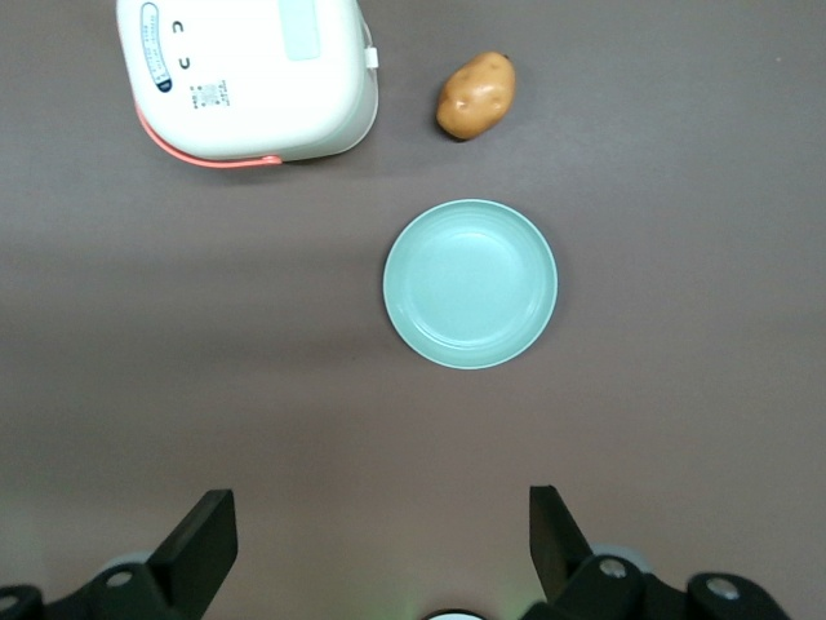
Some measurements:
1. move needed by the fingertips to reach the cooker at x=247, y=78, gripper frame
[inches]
left: 4.9 in, then up: 8.0 in, then forward: 10.1 in
